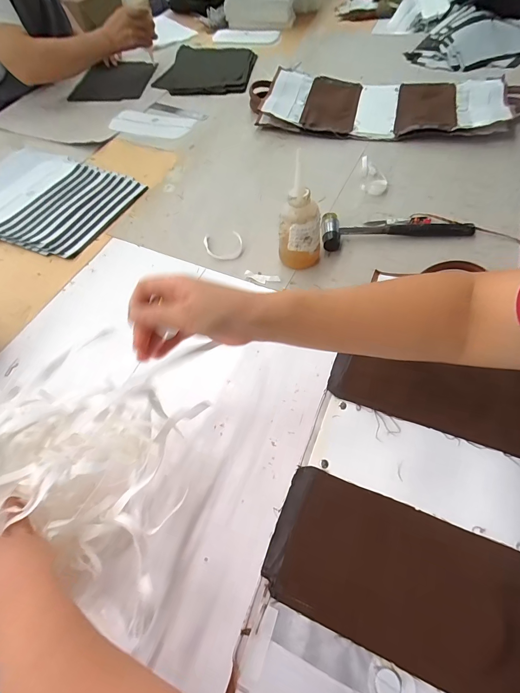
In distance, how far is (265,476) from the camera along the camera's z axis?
0.36 m

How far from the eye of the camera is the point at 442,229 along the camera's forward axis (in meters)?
0.51

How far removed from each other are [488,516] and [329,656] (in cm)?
19.5

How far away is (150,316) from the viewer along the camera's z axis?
0.917ft

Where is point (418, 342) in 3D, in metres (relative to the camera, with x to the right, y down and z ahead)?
(0.147, -0.004, 0.296)

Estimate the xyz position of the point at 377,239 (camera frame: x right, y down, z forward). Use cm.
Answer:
(19.7, -18.1, 53.6)

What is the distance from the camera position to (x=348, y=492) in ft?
1.10

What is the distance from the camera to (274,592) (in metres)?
0.29

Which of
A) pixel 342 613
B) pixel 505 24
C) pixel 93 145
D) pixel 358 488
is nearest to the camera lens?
pixel 342 613

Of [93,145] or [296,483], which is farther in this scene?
[93,145]

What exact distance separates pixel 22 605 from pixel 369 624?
27.0cm

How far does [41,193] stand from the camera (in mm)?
673

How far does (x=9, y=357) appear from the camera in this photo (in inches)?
18.26

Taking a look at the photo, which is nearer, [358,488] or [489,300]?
[489,300]

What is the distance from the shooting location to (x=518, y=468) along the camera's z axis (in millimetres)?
329

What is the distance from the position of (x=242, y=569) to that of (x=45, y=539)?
178 mm

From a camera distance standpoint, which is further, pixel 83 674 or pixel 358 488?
pixel 358 488

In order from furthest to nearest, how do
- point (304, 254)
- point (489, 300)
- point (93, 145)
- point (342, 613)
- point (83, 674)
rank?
point (93, 145) → point (304, 254) → point (342, 613) → point (489, 300) → point (83, 674)

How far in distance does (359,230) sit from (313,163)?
0.961 ft

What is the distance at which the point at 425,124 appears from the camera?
2.185ft

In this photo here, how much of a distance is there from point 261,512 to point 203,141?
78.4 cm

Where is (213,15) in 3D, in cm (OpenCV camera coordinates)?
(-16.8, -120.3, 115.8)

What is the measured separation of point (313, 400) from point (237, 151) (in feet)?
1.98
